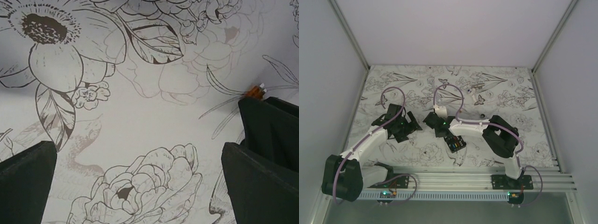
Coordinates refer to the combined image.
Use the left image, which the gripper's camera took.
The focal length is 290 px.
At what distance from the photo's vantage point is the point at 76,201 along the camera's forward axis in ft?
0.752

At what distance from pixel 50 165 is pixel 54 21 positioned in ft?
0.245

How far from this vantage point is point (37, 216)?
0.126m

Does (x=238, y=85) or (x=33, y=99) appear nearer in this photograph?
(x=33, y=99)

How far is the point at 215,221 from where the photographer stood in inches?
14.08

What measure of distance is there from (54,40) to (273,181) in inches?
4.98

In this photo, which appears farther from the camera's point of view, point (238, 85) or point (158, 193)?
point (158, 193)

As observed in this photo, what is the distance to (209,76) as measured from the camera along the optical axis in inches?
8.82

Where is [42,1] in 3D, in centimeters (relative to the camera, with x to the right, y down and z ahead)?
(-5.4, -5.5, 14.4)

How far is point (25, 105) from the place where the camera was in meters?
0.168

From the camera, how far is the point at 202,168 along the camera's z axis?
0.934 ft

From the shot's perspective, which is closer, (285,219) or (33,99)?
(285,219)

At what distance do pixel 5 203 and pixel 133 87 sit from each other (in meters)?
0.118

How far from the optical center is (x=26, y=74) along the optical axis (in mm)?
159

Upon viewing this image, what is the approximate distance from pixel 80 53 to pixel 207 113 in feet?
0.405

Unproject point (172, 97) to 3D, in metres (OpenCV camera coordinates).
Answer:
(0.017, -0.011, 0.218)

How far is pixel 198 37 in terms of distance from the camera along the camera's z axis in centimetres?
20.0

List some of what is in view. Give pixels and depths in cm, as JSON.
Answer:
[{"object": "orange fuse", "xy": [258, 89], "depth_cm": 26.0}]
